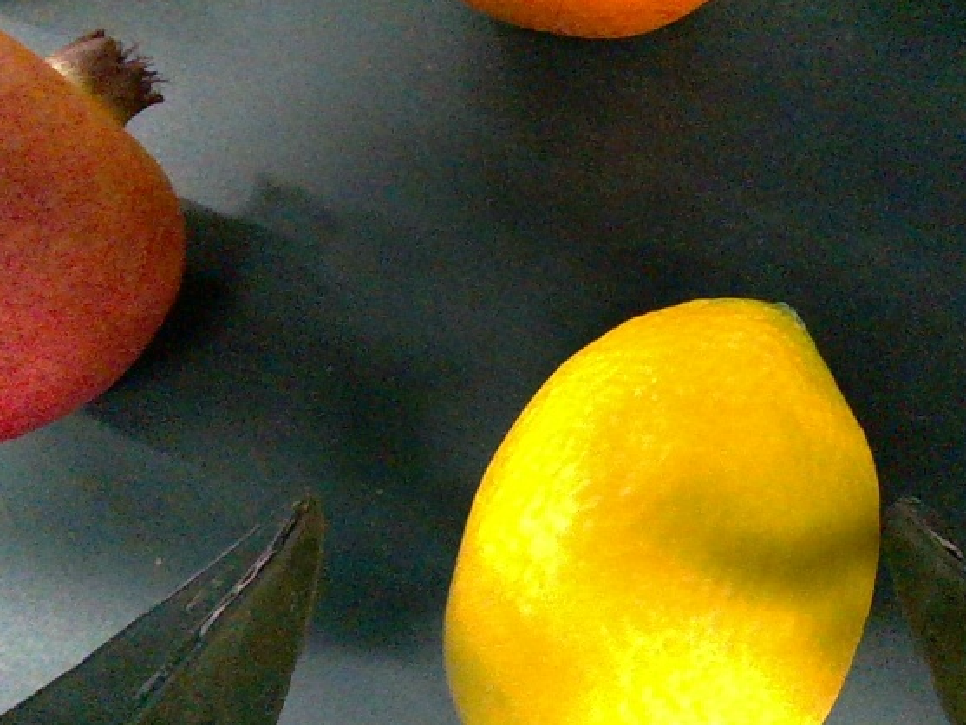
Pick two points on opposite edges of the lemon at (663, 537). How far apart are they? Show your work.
Real size ≈ 5.6 cm
Edges: (463, 537), (880, 537)
Apparent size = 880 − 463 = 417 px
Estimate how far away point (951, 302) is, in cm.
13.7
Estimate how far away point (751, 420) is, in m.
0.086
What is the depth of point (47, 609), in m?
0.128
